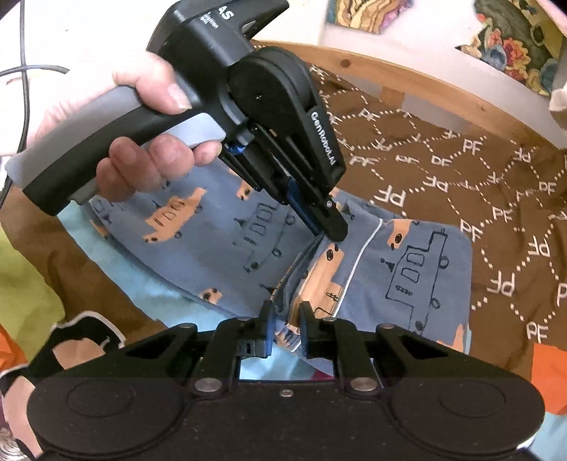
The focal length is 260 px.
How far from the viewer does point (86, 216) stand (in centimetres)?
23.8

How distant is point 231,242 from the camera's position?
0.249m

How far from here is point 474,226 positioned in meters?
0.245

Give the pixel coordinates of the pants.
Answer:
(408, 270)

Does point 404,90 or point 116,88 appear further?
point 404,90

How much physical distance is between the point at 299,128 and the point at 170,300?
0.551ft

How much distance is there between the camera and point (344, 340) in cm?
7.9

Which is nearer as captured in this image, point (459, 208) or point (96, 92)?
point (96, 92)

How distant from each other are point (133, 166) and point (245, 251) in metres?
0.146

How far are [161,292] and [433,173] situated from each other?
34.7cm

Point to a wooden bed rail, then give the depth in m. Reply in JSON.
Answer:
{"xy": [408, 82], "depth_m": 0.397}

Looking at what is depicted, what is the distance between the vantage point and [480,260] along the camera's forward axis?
0.734 ft

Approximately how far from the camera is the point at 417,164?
327 mm

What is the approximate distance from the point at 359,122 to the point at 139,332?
43.4 centimetres

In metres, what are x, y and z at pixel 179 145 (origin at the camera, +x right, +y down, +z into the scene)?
(-0.056, -0.052, 0.123)

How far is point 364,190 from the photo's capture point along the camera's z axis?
287mm

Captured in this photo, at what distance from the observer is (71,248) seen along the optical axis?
208 millimetres

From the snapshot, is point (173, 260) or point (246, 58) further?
point (173, 260)

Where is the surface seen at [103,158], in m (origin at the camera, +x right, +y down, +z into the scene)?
(-0.094, -0.044, 0.106)
